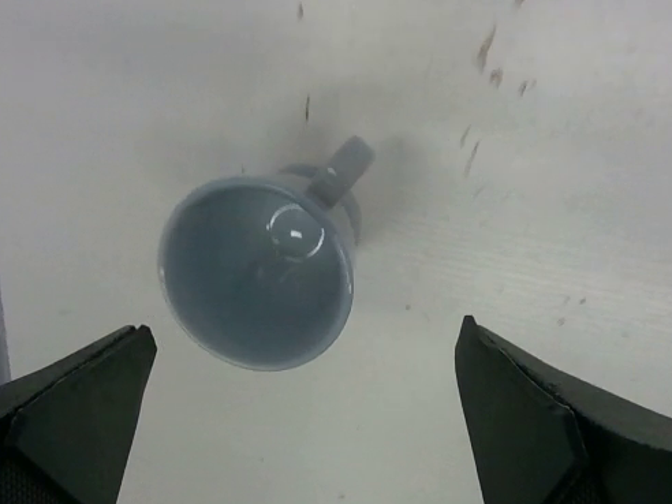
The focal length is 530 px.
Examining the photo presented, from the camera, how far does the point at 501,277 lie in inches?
11.64

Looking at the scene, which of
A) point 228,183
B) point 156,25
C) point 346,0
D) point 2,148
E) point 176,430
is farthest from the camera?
point 176,430

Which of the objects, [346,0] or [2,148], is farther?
[2,148]

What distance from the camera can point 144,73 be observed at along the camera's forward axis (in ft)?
0.993

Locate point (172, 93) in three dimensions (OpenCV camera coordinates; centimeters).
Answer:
(-9.2, -8.9, 30.3)

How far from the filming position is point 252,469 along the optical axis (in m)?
0.377

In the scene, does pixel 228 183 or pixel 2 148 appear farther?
pixel 2 148

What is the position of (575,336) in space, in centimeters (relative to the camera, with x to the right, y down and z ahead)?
(13.4, 4.7, 29.7)

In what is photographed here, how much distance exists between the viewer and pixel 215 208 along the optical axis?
22.3cm

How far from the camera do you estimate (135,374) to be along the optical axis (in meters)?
0.138

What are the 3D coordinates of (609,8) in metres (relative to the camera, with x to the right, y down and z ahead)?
(0.124, -0.110, 0.247)

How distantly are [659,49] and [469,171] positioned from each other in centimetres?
9.9

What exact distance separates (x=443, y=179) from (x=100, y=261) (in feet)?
0.742

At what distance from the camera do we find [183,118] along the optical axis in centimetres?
30.6

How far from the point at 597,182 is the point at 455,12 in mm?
109

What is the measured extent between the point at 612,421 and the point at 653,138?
226mm

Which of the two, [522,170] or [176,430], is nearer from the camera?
[522,170]

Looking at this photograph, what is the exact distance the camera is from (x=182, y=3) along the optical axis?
0.286 m

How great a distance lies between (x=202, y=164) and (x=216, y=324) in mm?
112

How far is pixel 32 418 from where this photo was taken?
8.9cm

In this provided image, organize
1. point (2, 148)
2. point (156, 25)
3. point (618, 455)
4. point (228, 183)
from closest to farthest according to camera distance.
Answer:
point (618, 455) → point (228, 183) → point (156, 25) → point (2, 148)

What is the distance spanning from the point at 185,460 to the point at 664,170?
35.9 centimetres

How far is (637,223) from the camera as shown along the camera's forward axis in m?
0.272
